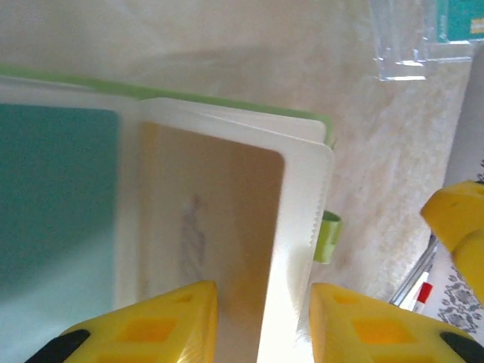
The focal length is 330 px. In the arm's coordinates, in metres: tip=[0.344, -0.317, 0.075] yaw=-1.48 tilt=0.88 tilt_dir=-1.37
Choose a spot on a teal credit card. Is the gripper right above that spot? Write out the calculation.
Teal credit card: at (478, 7)
Going straight down, the gripper lands at: (263, 298)
Error right in the picture ≈ 0.221 m
Error up in the picture ≈ 0.095 m
Picture right, in the arm's axes = (cos(yaw), sin(yaw)) = (cos(-1.48), sin(-1.48)) = (0.091, -0.996)
Picture up, in the arm's axes = (-sin(yaw), cos(yaw)) = (0.996, 0.091)
Move = error right * picture right + error up * picture up = 0.221 * (0.091, -0.996) + 0.095 * (0.996, 0.091) = (0.115, -0.211) m
Target = tip + move = (0.344, -0.317) + (0.115, -0.211) = (0.459, -0.528) m
Length of the move = sqrt(0.115^2 + (-0.211)^2) = 0.240 m
Lined up (within 0.02 m)? 0.240 >= 0.02, so no
